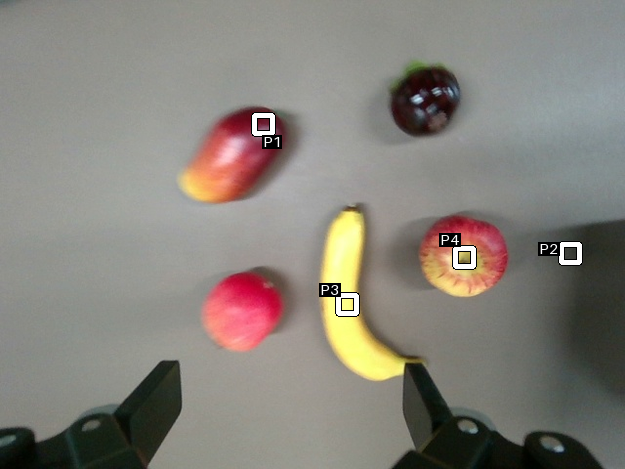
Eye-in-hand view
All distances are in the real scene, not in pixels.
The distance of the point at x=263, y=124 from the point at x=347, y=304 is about 191 millimetres.
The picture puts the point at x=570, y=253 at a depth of 367 millimetres.
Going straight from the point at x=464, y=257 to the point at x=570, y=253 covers 129 millimetres.
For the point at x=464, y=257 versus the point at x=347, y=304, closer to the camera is the point at x=464, y=257.
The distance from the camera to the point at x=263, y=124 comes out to 349 millimetres.
